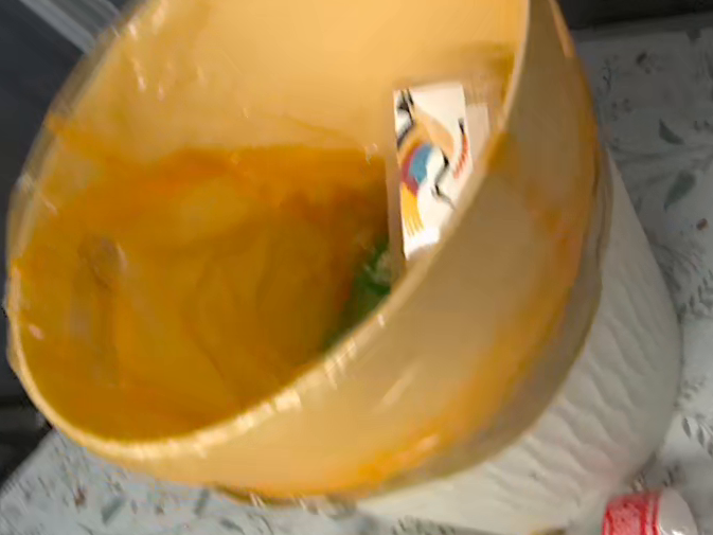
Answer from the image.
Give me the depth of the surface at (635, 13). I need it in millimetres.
579 millimetres
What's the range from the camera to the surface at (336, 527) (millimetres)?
547 millimetres
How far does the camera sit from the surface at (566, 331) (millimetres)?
269 millimetres
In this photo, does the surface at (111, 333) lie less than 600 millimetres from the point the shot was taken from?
yep
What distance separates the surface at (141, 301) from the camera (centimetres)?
38.5 centimetres
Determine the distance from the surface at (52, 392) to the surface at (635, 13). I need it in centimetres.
52.0 centimetres
